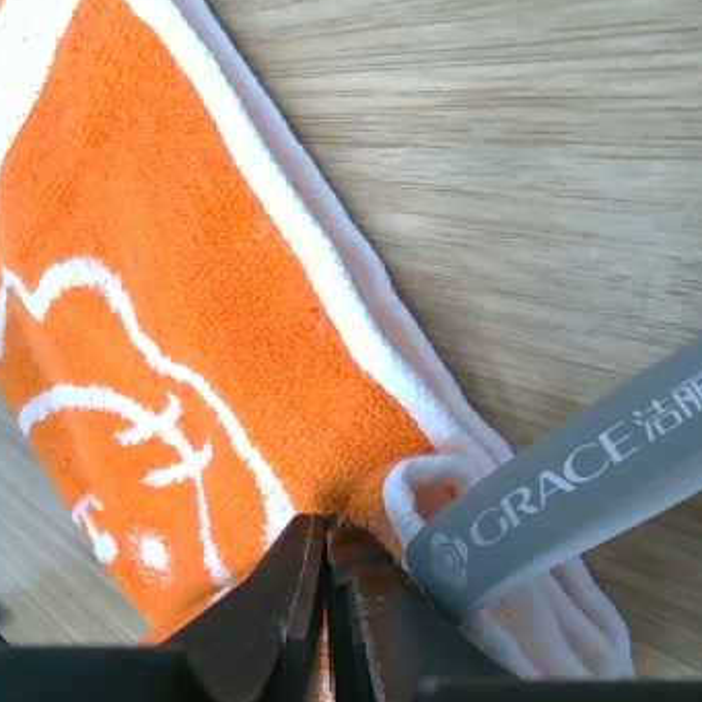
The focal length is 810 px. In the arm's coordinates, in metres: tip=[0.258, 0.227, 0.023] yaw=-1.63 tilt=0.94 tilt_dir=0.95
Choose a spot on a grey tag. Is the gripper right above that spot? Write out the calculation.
Grey tag: pixel (637, 451)
Going straight down, the gripper lands at: (379, 516)
Gap right in the image ≈ 0.056 m
Gap up in the image ≈ 0.037 m
Image right, in the arm's axes = (cos(yaw), sin(yaw)) = (cos(-1.63), sin(-1.63)) = (-0.059, -0.998)
Image up, in the arm's axes = (-sin(yaw), cos(yaw)) = (0.998, -0.059)
Move = gap right × image right + gap up × image up = 0.056 × (-0.059, -0.998) + 0.037 × (0.998, -0.059) = (0.034, -0.058) m
New position = tip + move = (0.258, 0.227) + (0.034, -0.058) = (0.292, 0.169) m
Length of the move = √(0.034² + (-0.058)²) = 0.067 m
Lined up (within 0.02 m)? 0.067 ≥ 0.02, so no
